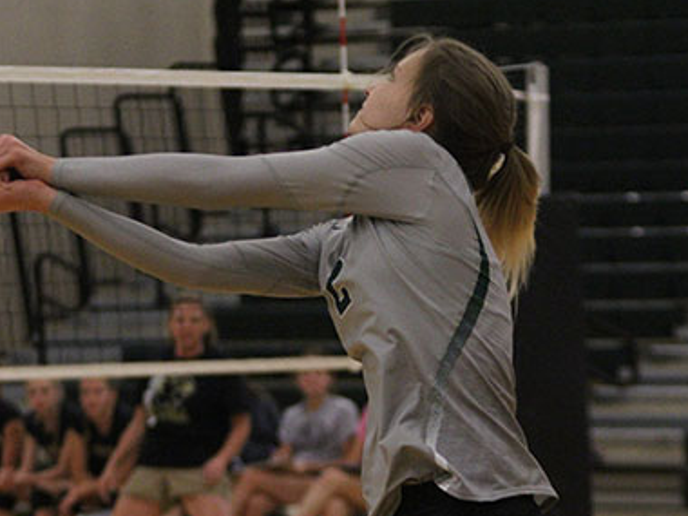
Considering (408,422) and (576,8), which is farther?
(576,8)

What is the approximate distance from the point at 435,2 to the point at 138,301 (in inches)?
115

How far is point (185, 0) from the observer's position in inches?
1023

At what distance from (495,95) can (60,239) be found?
693 inches

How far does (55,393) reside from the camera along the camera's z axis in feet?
58.4

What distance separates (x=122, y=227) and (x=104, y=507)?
38.9ft

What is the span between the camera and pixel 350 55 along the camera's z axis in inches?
926

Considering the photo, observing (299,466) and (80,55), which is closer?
(299,466)

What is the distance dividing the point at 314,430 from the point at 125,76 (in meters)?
7.86

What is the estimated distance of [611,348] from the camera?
65.9ft

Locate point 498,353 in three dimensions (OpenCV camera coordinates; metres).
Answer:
(0.24, 0.15, 5.37)

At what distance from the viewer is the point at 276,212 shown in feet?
74.5

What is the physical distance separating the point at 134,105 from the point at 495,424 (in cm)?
1868

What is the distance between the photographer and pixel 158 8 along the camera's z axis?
25335 mm

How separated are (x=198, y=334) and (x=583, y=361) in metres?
5.15

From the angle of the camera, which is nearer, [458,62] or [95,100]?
[458,62]

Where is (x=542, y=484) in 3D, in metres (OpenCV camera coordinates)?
(0.31, 0.35, 5.41)

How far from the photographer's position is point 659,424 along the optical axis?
19.2 meters

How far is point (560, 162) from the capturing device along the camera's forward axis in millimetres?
21870

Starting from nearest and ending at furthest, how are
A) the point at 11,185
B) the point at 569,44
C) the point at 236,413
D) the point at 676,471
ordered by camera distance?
the point at 11,185
the point at 236,413
the point at 676,471
the point at 569,44

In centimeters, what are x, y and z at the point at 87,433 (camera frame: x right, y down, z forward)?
(-129, 88, 1740)

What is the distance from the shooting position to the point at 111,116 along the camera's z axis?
77.6ft

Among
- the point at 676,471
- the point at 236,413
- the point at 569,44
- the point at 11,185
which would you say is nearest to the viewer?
the point at 11,185
